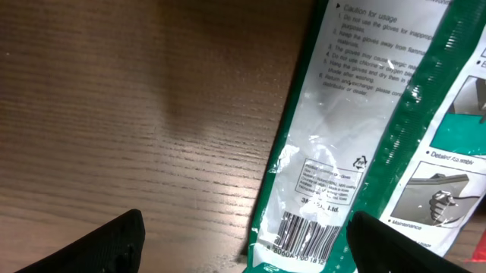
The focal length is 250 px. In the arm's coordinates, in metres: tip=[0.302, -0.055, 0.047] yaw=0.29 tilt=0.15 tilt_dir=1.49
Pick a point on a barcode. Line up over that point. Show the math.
Barcode: pixel (306, 239)
Going straight down, the gripper lands at: (238, 165)
Offset right in the image ≈ 0.042 m
Offset up in the image ≈ -0.045 m
Image right, in the arm's axes = (cos(yaw), sin(yaw)) = (cos(0.29), sin(0.29)) = (0.958, 0.286)
Image up, in the arm's axes = (-sin(yaw), cos(yaw)) = (-0.286, 0.958)
Move = offset right * image right + offset up * image up = 0.042 * (0.958, 0.286) + (-0.045) * (-0.286, 0.958) = (0.053, -0.031) m
Goal = tip + move = (0.302, -0.055) + (0.053, -0.031) = (0.355, -0.086) m
Distance to move = sqrt(0.053^2 + (-0.031)^2) = 0.061 m
Already lined up (within 0.02 m)? 0.061 >= 0.02, so no
